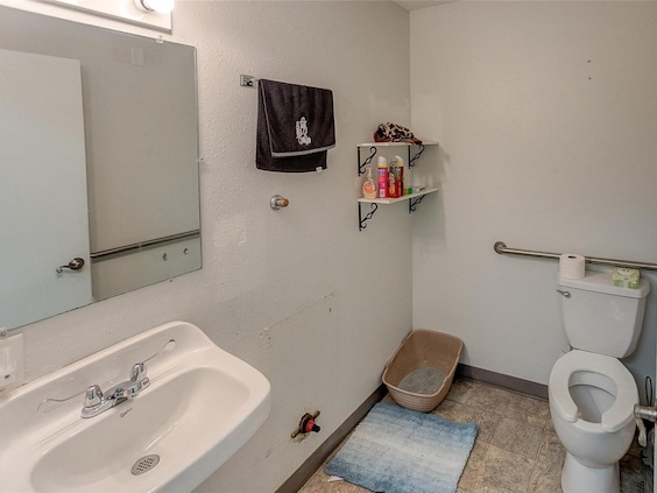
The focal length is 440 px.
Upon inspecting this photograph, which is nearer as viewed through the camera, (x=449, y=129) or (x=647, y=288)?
(x=647, y=288)

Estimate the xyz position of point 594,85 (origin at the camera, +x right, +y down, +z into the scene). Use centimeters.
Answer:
(132, -79, 212)

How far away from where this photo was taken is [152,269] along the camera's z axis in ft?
4.34

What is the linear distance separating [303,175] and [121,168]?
29.9 inches

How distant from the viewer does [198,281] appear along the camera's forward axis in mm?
1456

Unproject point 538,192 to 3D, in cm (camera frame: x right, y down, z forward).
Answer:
(115, -29, 235)

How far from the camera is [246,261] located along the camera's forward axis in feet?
5.30

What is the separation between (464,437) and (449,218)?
1.23 meters

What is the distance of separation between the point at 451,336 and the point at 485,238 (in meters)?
0.68

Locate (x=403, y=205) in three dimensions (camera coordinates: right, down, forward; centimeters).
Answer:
(46, -25, 264)

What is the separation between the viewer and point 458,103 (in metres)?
2.50

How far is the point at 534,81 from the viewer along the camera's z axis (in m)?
2.27

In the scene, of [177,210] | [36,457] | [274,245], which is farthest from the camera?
[274,245]

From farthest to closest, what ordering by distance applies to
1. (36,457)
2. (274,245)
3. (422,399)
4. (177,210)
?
(422,399), (274,245), (177,210), (36,457)

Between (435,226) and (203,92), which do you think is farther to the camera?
(435,226)

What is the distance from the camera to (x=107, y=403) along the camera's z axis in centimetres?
117

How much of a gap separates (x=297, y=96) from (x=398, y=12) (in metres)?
1.24

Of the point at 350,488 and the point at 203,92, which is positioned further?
the point at 350,488

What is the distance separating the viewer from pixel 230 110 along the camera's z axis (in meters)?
1.50

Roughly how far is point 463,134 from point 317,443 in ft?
6.03

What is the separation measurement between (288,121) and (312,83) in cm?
35

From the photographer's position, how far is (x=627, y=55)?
2.02 m

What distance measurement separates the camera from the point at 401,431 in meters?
2.28
